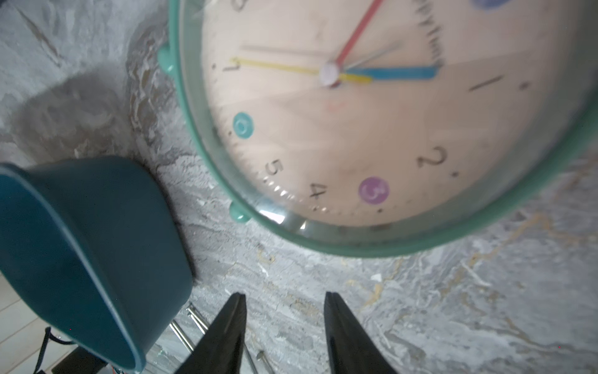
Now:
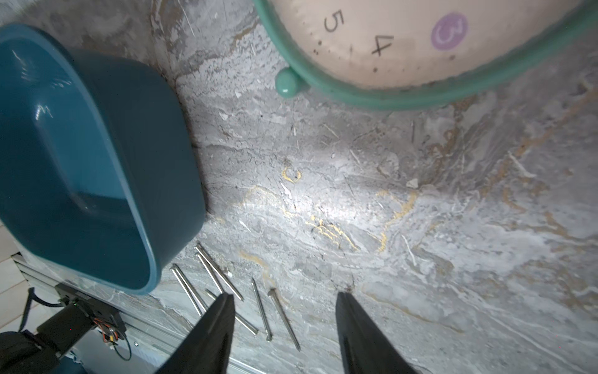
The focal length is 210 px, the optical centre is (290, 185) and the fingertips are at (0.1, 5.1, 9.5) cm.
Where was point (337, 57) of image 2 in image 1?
[281, 195]
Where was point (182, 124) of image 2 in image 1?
[164, 207]
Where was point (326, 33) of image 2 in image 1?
[268, 175]
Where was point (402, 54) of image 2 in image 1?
[336, 201]
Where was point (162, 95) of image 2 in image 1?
[143, 190]
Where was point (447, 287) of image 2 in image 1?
[422, 371]
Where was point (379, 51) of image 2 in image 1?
[316, 196]
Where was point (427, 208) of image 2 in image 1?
[393, 300]
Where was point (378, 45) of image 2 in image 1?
[314, 191]
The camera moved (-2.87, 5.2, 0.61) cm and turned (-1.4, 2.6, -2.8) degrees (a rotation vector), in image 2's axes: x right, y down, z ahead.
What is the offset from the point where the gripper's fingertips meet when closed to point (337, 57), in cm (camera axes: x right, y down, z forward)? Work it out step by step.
Match in image 1: (281, 195)
Lens distortion: small
Corrected for the turn = (281, 195) rotated by (1.4, -2.6, 2.8) degrees = (271, 189)
Parallax in y = 189 - 57 = 132 px
Pixels from centre = 189 - 185 = 4 px
Depth = (focal length * move down - pixels from centre * move ahead) / parallax = (210 * 5.2 - 4 * 0.61) / 132 = (1092 - 2.44) / 132 = 1089.56 / 132 = 8.3 cm
Right of the camera ≈ 1.9 cm
Down from the camera ≈ -4.7 cm
Offset = (right, down, depth) - fingertips = (1.9, -4.7, 8.3) - (0.1, 5.1, 9.5) = (1.8, -9.8, -1.2) cm
Would the fingertips close on that exact spot? no
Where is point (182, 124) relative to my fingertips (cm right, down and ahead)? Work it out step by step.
Match in image 1: (164, 207)
Lens distortion: small, but non-square pixels can throw off triangulation
Estimated depth ≈ 15.8 cm
Right of the camera ≈ -8.2 cm
Down from the camera ≈ -4.3 cm
Offset = (right, down, depth) - fingertips = (-8.2, -4.3, 15.8) - (0.1, 5.1, 9.5) = (-8.3, -9.4, 6.3) cm
Would the fingertips close on that exact spot? no
